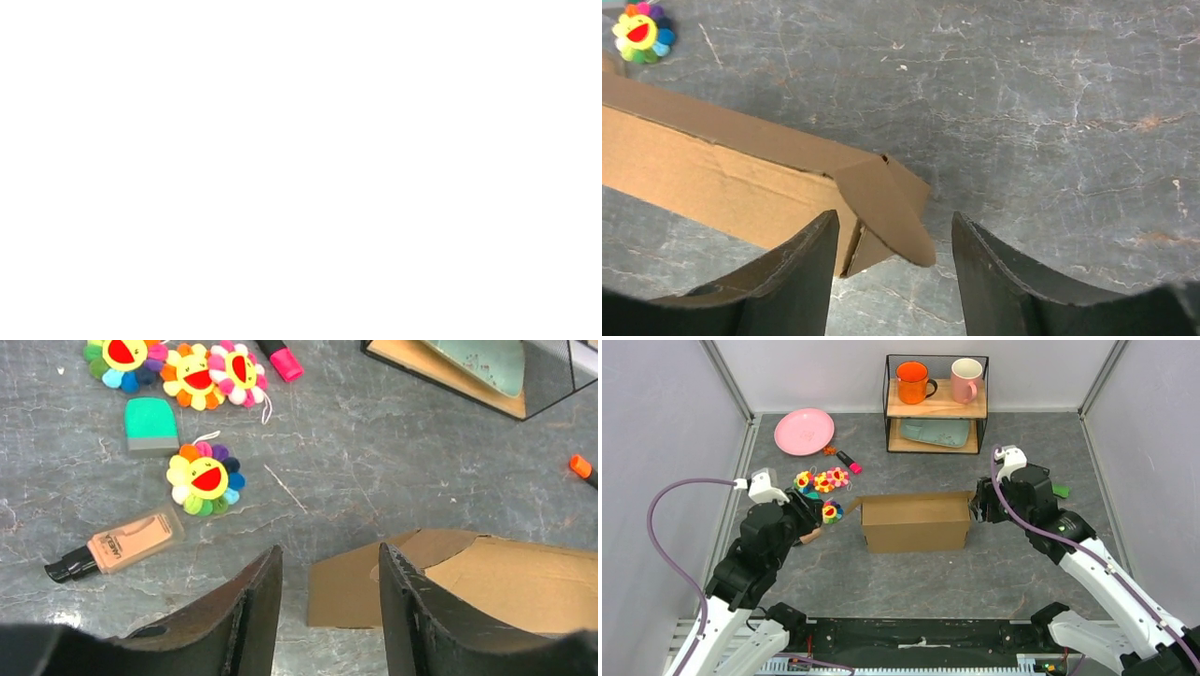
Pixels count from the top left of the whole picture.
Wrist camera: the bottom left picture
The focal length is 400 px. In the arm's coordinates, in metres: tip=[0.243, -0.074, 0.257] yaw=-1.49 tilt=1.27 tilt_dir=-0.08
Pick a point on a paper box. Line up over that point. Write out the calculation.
Paper box: at (534, 585)
Going straight down, the gripper lands at: (212, 611)
Offset right in the image: about 0.194 m
Offset up in the image: about 0.008 m
Image right, in the arm's axes = (cos(yaw), sin(yaw)) = (cos(-1.49), sin(-1.49)) = (0.081, -0.997)
Image up, in the arm's axes = (-sin(yaw), cos(yaw)) = (0.997, 0.081)
Move = offset right * image right + offset up * image up = 0.194 * (0.081, -0.997) + 0.008 * (0.997, 0.081) = (0.024, -0.193) m
Target = tip + move = (0.243, -0.074) + (0.024, -0.193) = (0.267, -0.267) m
Length of the move = sqrt(0.024^2 + (-0.193)^2) = 0.194 m
Lined up already (within 0.02 m)? 0.194 >= 0.02, so no
